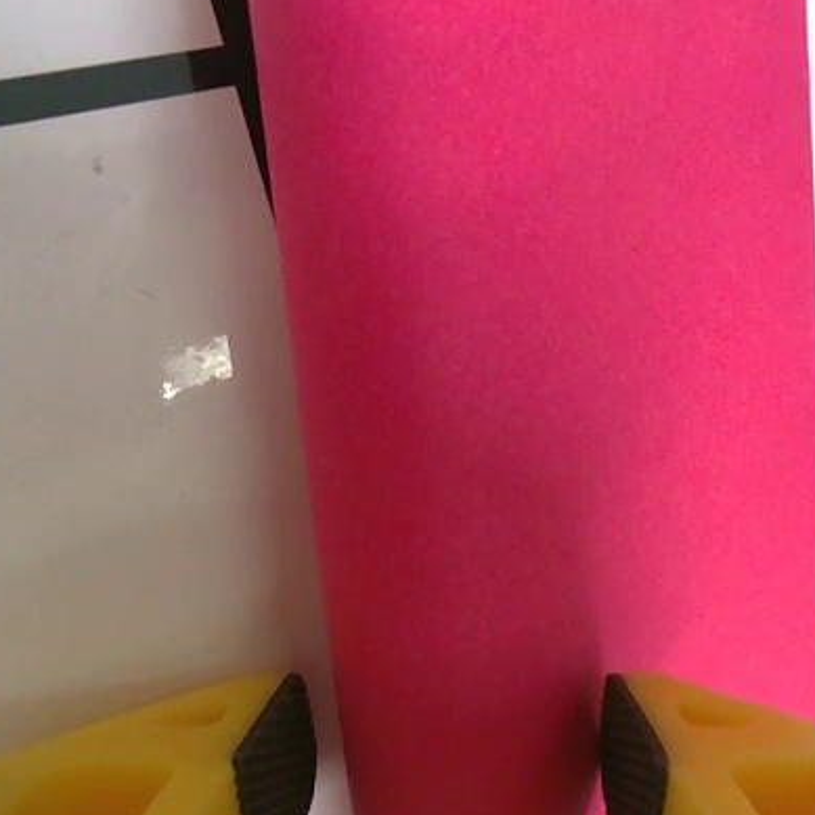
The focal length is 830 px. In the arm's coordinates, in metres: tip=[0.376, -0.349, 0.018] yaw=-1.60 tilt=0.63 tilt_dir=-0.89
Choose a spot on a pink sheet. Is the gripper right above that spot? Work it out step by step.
Pink sheet: at (535, 103)
Spot straight below the gripper: (452, 708)
Gap right in the picture ≈ 0.002 m
Gap up in the picture ≈ 0.064 m
Picture right, in the arm's axes = (cos(yaw), sin(yaw)) = (cos(-1.60), sin(-1.60)) = (-0.029, -1.000)
Picture up, in the arm's axes = (-sin(yaw), cos(yaw)) = (1.000, -0.029)
Move = gap right * picture right + gap up * picture up = 0.002 * (-0.029, -1.000) + 0.064 * (1.000, -0.029) = (0.064, -0.004) m
Goal = tip + move = (0.376, -0.349) + (0.064, -0.004) = (0.440, -0.353) m
Distance to move = sqrt(0.064^2 + (-0.004)^2) = 0.064 m
Lined up (within 0.02 m)? 0.064 >= 0.02, so no
